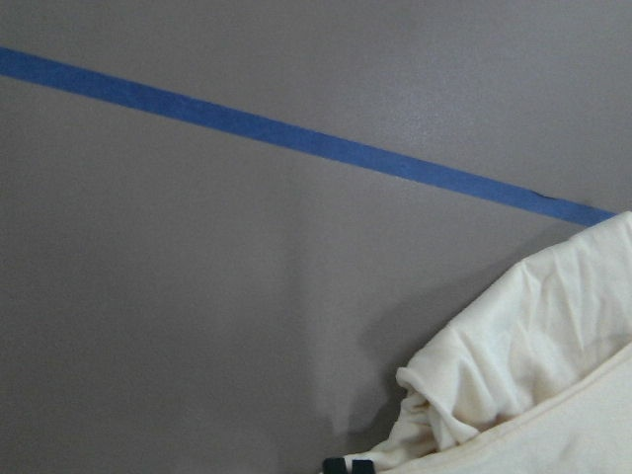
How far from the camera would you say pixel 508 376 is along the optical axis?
0.173m

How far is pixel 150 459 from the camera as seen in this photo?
0.147 meters

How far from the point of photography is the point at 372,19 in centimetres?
19.9

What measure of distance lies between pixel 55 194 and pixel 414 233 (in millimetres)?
132

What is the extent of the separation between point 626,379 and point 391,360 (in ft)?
0.335

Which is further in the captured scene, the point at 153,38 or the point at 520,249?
the point at 520,249

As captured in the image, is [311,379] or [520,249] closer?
[311,379]

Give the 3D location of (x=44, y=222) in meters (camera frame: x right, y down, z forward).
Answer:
(-0.089, -0.006, 0.151)

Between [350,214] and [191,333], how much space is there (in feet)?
0.242

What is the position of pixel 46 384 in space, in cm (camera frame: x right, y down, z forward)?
(-8.4, 4.5, 14.3)

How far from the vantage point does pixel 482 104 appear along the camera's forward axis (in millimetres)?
207

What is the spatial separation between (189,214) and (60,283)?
47 mm

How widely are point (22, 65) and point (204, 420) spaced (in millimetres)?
136

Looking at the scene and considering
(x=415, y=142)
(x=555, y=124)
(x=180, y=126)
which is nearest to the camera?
(x=180, y=126)

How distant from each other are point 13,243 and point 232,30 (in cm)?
11.1

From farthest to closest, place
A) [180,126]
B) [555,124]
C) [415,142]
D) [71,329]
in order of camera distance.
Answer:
[555,124] > [415,142] > [180,126] > [71,329]

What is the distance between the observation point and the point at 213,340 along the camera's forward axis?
0.521ft

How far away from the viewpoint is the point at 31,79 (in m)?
0.157

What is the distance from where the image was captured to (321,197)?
0.586 feet

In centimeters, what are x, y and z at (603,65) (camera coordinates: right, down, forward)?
(14.6, -8.9, 23.3)

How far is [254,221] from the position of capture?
0.170 m

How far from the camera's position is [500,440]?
0.169 meters
